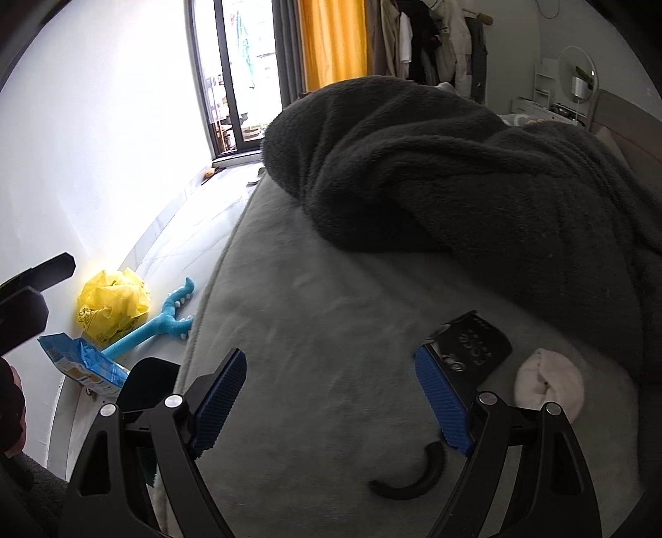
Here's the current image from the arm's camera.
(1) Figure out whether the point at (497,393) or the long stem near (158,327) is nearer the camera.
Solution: the point at (497,393)
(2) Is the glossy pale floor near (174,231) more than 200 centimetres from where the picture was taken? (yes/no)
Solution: no
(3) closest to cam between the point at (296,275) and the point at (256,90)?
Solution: the point at (296,275)
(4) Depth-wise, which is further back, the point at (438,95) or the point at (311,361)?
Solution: the point at (438,95)
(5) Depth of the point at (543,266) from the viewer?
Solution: ~17.2 centimetres
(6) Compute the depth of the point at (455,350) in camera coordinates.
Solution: ~17.2 centimetres
